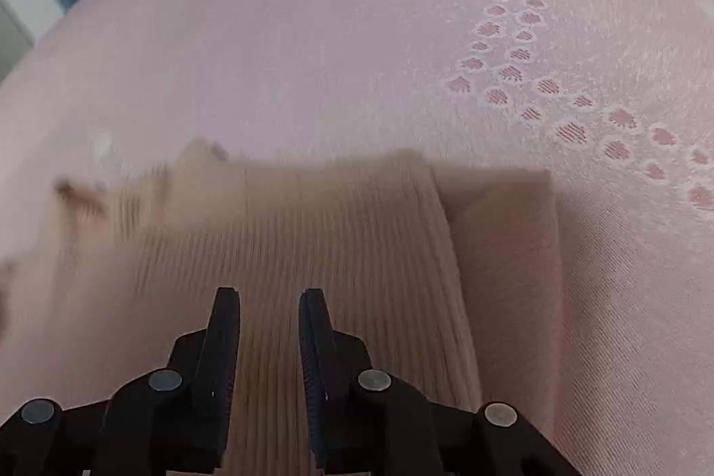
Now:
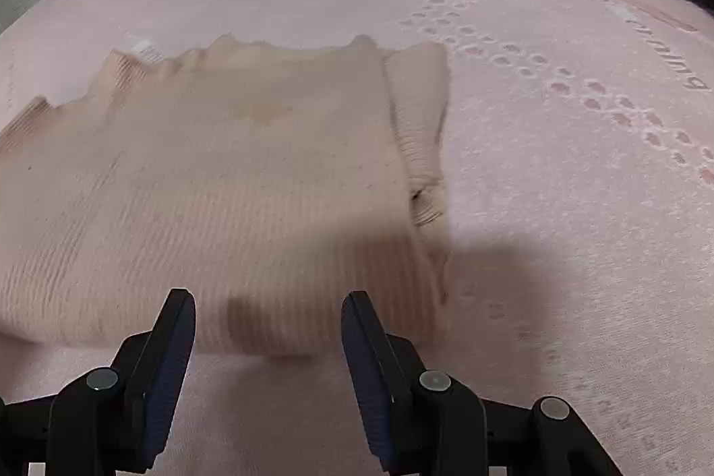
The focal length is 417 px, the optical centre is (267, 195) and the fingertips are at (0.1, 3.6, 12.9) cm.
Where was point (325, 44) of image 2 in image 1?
[343, 149]
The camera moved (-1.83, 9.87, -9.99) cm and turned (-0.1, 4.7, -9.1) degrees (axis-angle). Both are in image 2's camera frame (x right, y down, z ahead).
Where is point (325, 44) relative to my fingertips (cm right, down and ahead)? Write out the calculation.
Same point in image 1: (343, 149)
Lens distortion: too large to triangulate
Depth by eye ≈ 31.3 cm
Right of the camera ≈ 4.6 cm
Down from the camera ≈ -12.0 cm
From the fingertips = (right, down, depth) - fingertips = (4.6, -12.0, 31.3) - (0.1, 3.6, 12.9) = (4.5, -15.6, 18.4) cm
Between the fingers? no
